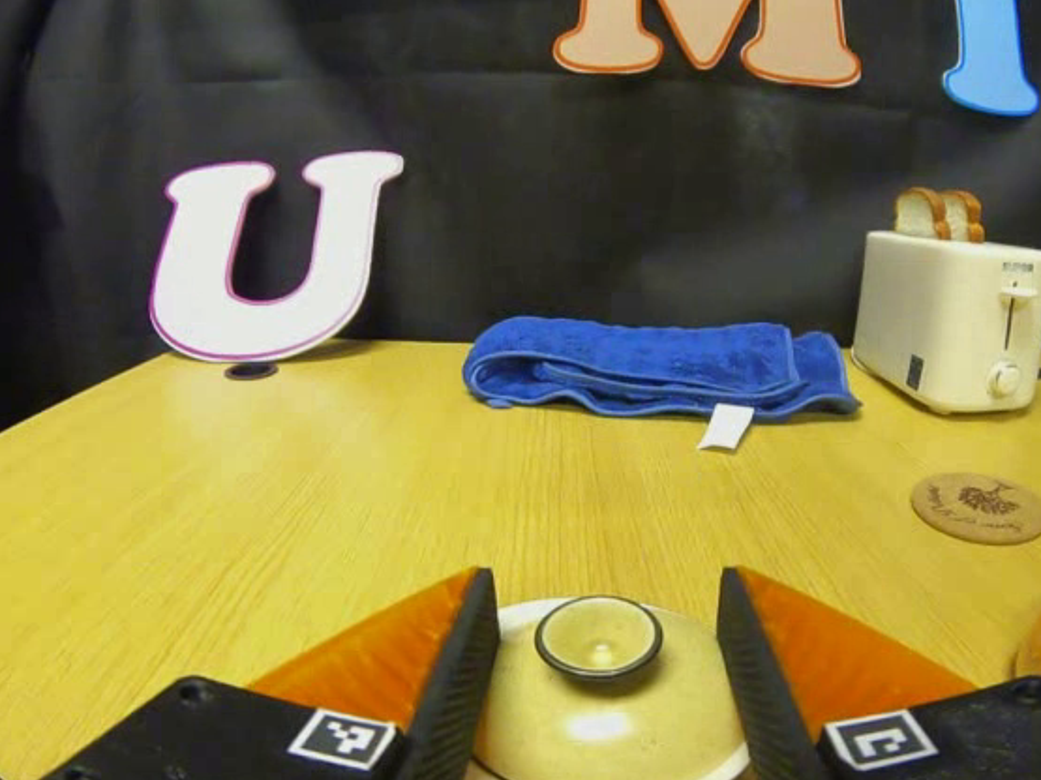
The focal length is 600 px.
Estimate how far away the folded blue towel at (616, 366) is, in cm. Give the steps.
Real size: about 33.8 cm
Edge pixels: (466, 363), (843, 373)
Size in the image = sqrt((843 - 466)^2 + (373 - 363)^2) = 377 px
Depth = focal length * real size / size in the image = 600 * 33.8 / 377 = 53.8 cm
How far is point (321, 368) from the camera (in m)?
0.543
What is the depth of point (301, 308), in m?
0.596
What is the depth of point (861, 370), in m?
0.598
